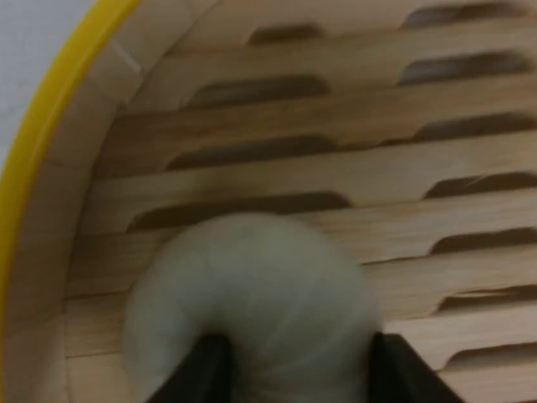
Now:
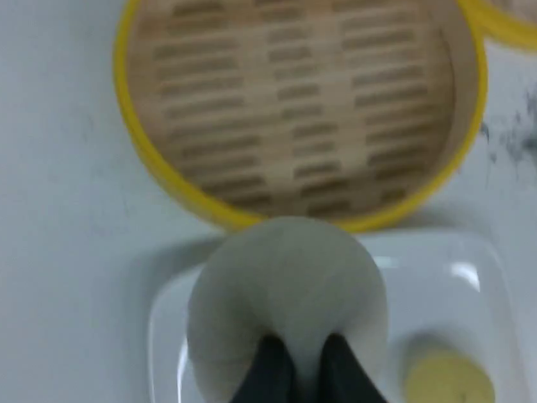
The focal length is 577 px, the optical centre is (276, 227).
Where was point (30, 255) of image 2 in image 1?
out of view
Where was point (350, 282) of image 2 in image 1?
moved
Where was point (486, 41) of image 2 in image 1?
out of view
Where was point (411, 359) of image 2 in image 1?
out of view
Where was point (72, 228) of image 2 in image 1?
out of view
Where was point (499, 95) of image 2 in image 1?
out of view
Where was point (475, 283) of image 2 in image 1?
out of view
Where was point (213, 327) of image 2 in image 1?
moved
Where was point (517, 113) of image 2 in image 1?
out of view
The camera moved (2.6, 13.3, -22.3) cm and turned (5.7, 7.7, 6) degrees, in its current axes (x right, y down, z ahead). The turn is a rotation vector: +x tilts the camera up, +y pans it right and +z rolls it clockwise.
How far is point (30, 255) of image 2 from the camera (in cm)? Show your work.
Same point in image 1: out of view, so can't triangulate
Depth ≈ 35.7 cm
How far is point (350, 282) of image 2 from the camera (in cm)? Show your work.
Same point in image 1: it moved, so can't triangulate
Depth ≈ 12.1 cm
